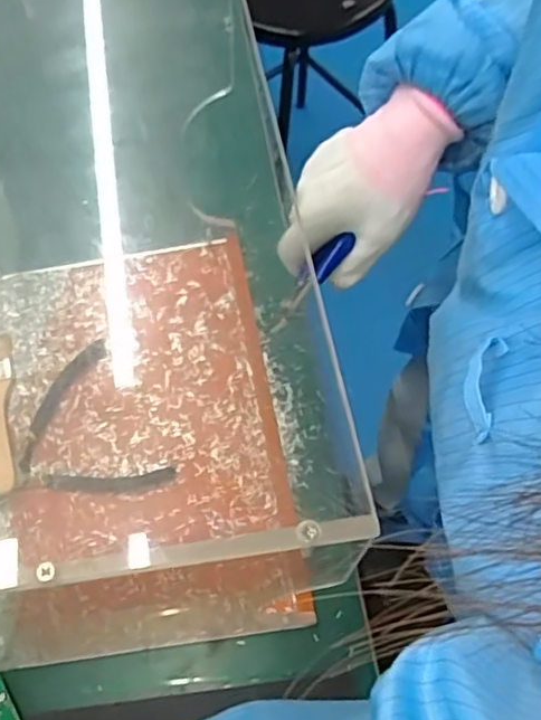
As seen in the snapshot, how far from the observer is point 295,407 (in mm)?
545

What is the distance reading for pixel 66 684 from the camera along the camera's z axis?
0.432m

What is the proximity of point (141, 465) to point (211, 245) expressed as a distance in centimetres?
22.1

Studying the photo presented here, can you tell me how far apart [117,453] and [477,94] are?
337 mm

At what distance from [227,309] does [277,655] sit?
288mm

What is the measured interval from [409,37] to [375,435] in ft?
2.185

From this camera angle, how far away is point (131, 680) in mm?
439

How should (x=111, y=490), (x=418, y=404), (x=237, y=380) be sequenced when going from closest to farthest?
(x=111, y=490) → (x=237, y=380) → (x=418, y=404)

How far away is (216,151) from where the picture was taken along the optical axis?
581mm

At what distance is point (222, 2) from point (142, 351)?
259 mm

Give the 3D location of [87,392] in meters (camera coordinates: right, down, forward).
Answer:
(-0.154, 0.029, 0.544)

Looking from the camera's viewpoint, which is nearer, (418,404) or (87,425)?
(87,425)

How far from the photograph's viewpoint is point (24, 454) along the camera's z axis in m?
0.508

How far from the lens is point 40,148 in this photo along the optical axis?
809mm

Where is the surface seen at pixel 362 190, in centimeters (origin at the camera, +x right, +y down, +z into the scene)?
(5.1, -9.7, 42.0)

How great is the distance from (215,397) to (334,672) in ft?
0.743

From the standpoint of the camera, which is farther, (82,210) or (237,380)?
(82,210)

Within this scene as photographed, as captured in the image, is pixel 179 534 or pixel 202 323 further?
pixel 202 323

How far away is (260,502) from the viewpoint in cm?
50.2

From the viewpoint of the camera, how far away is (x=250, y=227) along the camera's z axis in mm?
643

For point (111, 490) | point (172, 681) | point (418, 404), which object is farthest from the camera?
point (418, 404)

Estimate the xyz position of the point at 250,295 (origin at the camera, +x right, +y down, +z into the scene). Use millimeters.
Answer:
(-20, -54, 599)

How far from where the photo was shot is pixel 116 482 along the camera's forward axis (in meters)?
0.504
